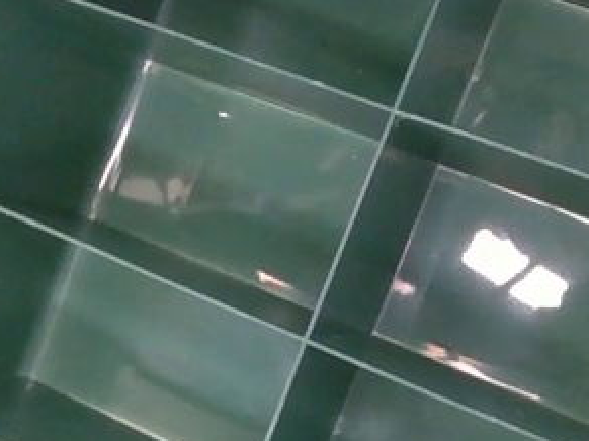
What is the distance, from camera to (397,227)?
0.26 metres

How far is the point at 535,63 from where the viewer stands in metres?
0.27

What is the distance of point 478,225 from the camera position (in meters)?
0.27

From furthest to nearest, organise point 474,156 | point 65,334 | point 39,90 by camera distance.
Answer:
point 65,334 > point 39,90 > point 474,156

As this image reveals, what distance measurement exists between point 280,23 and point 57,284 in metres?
0.12

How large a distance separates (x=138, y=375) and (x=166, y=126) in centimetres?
8.5

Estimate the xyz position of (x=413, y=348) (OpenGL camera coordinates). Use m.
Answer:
(0.038, -0.040, -0.272)

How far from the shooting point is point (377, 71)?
286mm

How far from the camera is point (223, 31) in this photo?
304mm

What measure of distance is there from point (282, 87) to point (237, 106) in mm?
17

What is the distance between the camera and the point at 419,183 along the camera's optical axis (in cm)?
26.6

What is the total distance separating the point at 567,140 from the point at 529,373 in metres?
0.07

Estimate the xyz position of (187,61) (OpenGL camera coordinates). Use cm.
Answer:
(-3.6, 5.3, -30.7)

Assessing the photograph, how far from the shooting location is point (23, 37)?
264mm

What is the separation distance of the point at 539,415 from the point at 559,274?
0.04m

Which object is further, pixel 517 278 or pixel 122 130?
pixel 122 130

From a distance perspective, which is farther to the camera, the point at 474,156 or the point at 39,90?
the point at 39,90

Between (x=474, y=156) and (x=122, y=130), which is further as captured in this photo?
(x=122, y=130)

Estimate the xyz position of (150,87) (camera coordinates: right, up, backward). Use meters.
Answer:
(-0.048, 0.045, -0.312)

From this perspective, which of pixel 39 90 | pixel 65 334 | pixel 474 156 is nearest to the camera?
pixel 474 156

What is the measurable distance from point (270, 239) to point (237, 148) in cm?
3.3

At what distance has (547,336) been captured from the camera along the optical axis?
0.26 metres

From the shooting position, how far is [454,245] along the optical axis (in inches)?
10.68
